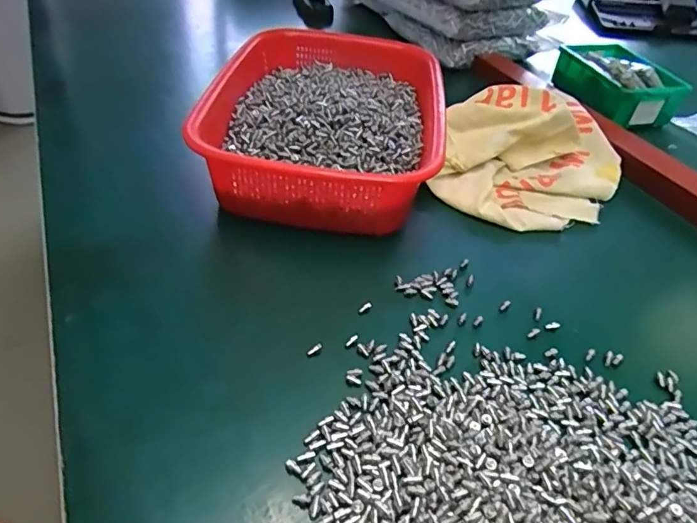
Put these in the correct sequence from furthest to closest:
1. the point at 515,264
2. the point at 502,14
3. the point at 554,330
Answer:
the point at 502,14
the point at 515,264
the point at 554,330

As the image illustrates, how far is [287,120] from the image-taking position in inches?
17.16

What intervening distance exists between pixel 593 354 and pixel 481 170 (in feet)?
0.683

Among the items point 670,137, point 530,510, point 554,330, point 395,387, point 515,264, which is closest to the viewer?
point 530,510

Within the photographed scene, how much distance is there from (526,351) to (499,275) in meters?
0.077

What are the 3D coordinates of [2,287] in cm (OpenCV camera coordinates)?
(-89.1, 6.8, 128.4)

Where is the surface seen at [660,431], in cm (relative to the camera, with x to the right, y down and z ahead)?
(19.0, 10.4, 30.0)

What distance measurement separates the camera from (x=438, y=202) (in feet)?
1.515

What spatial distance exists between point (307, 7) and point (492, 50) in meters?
0.337

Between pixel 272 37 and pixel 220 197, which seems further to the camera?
pixel 272 37

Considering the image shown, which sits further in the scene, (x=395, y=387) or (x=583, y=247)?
(x=583, y=247)

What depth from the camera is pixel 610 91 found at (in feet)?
1.905

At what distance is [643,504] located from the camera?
259mm

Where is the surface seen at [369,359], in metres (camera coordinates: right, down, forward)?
(0.014, 0.064, 0.325)

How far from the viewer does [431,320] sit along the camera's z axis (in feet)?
1.157

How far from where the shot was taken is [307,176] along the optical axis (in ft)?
1.196

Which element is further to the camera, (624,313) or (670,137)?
(670,137)

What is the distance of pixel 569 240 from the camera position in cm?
43.8

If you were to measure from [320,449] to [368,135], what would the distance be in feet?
0.883

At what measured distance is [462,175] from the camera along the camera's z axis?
0.480 meters

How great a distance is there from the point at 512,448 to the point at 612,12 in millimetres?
938

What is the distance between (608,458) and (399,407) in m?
0.122

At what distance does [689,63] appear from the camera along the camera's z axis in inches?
35.10
